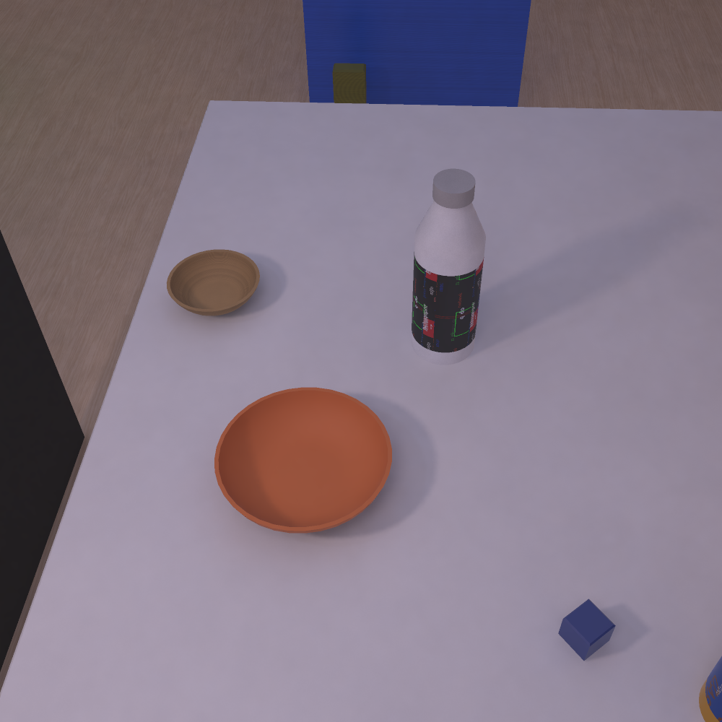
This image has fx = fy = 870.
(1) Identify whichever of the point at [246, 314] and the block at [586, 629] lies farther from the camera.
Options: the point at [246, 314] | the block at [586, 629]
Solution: the point at [246, 314]
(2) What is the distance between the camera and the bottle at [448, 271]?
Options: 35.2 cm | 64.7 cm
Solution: 64.7 cm
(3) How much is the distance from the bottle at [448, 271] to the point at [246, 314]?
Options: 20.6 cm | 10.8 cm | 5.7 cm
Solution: 20.6 cm
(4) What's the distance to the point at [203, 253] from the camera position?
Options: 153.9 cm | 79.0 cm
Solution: 79.0 cm
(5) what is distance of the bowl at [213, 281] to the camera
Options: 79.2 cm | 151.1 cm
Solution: 79.2 cm
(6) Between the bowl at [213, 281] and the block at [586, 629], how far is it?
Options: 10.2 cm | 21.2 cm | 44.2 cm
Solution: 44.2 cm
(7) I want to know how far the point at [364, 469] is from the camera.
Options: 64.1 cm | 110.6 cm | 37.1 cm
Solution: 64.1 cm
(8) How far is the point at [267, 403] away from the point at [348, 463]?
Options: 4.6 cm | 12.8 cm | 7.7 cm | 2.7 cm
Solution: 7.7 cm
